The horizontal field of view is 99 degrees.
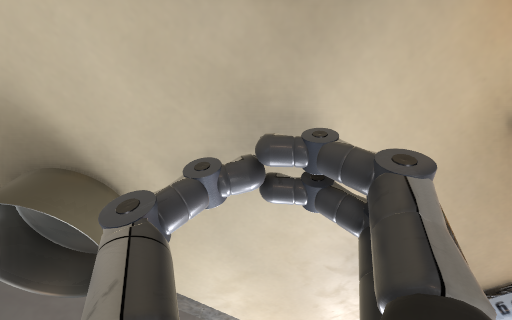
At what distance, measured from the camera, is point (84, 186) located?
0.160 metres

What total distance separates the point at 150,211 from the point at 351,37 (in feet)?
0.429

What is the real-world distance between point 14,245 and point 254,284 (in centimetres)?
21.7

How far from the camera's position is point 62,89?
137 mm

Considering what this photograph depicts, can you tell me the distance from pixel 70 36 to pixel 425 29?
193mm

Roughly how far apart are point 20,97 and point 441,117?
10.60 inches

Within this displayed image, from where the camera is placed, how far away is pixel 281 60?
126 millimetres

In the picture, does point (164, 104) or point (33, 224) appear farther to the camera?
point (33, 224)

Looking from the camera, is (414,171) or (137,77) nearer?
(414,171)

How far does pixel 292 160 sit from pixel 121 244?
0.069 metres

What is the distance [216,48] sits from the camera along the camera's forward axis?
124mm

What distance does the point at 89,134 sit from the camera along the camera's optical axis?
0.498ft

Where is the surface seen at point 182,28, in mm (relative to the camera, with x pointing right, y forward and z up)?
(-40, 119, 71)

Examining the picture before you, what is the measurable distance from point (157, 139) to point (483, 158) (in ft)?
0.759

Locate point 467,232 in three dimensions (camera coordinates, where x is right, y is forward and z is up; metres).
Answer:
(0.188, 0.196, -0.064)

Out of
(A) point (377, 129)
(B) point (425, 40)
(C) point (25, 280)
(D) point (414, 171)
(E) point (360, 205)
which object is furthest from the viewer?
(C) point (25, 280)

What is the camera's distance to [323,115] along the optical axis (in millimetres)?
143

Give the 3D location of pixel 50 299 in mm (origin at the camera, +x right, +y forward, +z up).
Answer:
(-1304, 1398, -885)

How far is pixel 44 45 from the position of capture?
124 mm

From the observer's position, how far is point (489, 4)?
11.2 centimetres

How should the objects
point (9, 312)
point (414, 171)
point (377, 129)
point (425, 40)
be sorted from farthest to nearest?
1. point (9, 312)
2. point (377, 129)
3. point (425, 40)
4. point (414, 171)

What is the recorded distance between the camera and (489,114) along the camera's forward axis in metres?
0.141

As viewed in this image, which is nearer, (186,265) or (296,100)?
(296,100)
